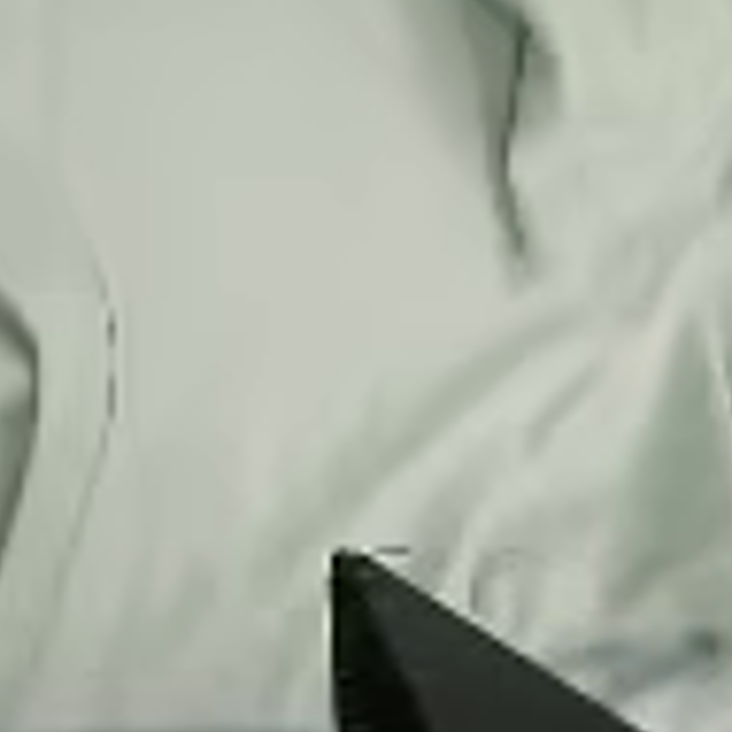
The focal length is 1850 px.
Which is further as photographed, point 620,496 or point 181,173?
point 620,496

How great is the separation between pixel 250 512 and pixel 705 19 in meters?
0.18

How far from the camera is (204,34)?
0.40m

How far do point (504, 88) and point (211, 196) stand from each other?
0.09m

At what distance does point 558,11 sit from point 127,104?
12.9 cm

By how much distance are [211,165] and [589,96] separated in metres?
0.12

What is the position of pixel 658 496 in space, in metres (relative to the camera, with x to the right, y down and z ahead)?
(0.089, 0.040, 0.583)

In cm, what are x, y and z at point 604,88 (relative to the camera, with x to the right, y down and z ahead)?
(6.2, -7.3, 49.2)

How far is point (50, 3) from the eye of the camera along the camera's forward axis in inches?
14.54

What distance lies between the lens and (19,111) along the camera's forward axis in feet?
1.23

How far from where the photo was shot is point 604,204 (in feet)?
1.67

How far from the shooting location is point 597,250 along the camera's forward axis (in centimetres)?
51.7

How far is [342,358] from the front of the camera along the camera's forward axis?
0.47 m

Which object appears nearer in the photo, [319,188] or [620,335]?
[319,188]

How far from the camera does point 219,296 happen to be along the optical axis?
0.43m

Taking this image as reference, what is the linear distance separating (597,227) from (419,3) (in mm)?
102

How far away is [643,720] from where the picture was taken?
62.6 centimetres

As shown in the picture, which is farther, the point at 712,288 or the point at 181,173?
the point at 712,288

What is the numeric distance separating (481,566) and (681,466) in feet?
0.27

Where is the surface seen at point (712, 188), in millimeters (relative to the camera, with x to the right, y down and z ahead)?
(98, -50, 538)

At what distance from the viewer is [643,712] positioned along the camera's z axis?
2.050ft
